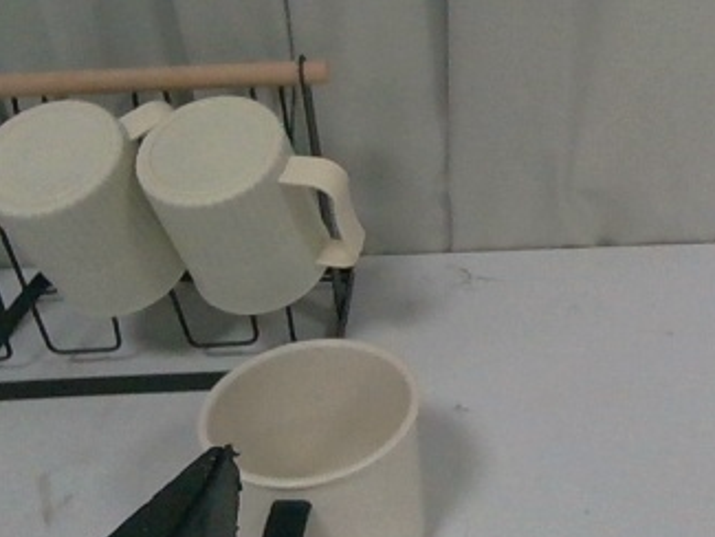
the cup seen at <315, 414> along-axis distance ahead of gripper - 264 mm
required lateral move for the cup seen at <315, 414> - Left
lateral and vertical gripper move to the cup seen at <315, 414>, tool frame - 96 mm to the left, then 220 mm down
